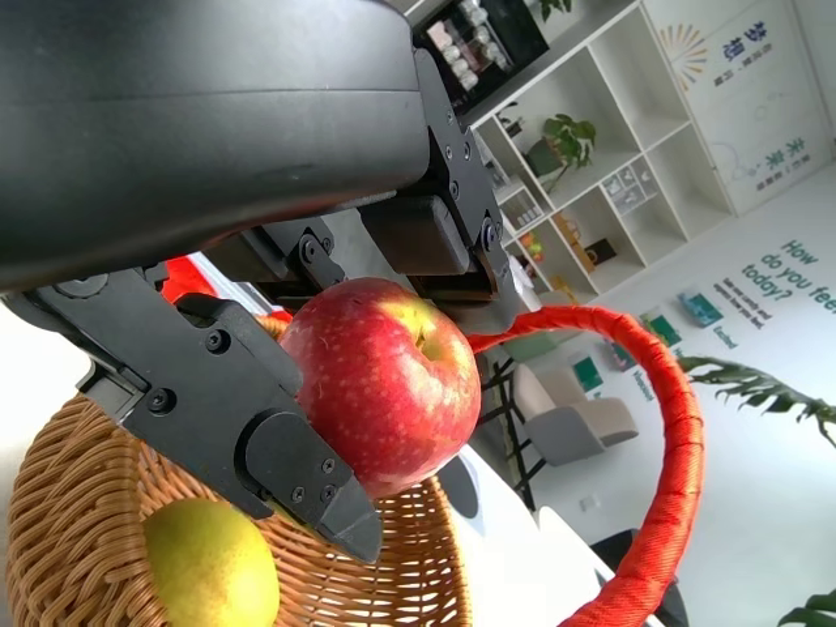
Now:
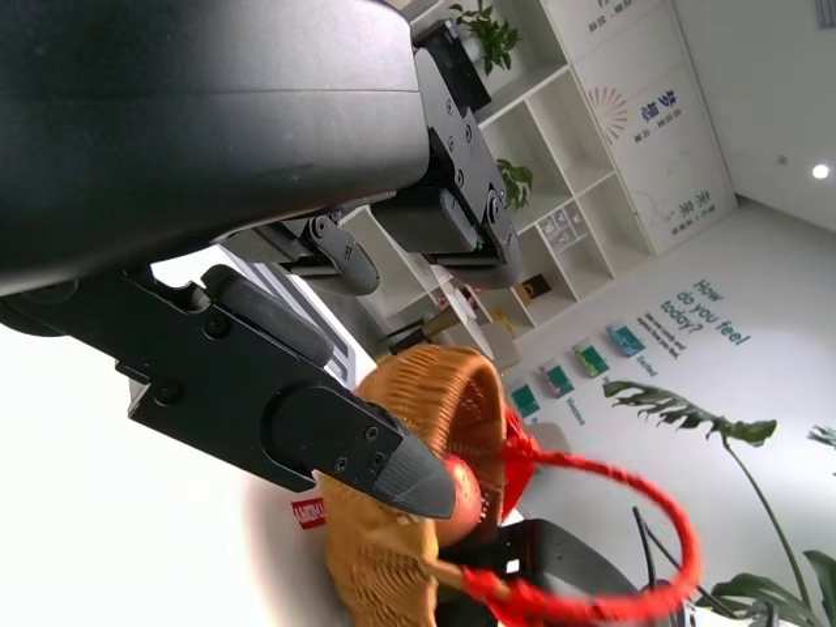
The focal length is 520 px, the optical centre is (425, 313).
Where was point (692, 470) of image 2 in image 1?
[778, 454]
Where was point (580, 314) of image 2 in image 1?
[649, 281]
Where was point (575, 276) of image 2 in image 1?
[643, 239]
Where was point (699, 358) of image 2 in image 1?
[787, 328]
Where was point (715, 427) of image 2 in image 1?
[810, 411]
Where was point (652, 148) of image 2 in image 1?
[735, 91]
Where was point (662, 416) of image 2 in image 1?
[745, 396]
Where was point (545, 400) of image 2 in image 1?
[609, 373]
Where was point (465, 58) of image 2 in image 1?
[520, 2]
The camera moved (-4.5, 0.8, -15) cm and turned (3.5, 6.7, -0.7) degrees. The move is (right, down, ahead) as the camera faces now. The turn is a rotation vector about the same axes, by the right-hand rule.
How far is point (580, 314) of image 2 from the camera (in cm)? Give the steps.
In image 1: (649, 281)
Lens distortion: small
Corrected for the turn = (649, 281) rotated by (-3.5, -6.7, 0.7) degrees = (580, 316)
Shift in y = 316 - 314 = 2 px, too small to triangulate
Depth: about 404.0 cm
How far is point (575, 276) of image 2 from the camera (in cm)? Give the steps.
In image 1: (643, 239)
Lens distortion: small
Corrected for the turn = (643, 239) rotated by (-3.5, -6.7, 0.7) degrees = (574, 276)
Shift in x = 574 - 575 = -1 px, too small to triangulate
Depth: about 428.6 cm
